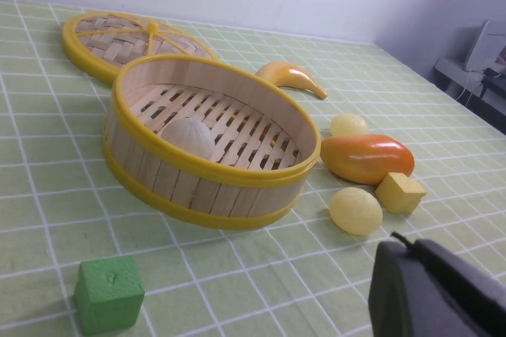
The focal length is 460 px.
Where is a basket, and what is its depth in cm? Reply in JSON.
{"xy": [233, 192], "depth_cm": 38.4}
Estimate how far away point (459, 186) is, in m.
0.651
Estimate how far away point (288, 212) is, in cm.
46.1
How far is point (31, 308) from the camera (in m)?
0.289
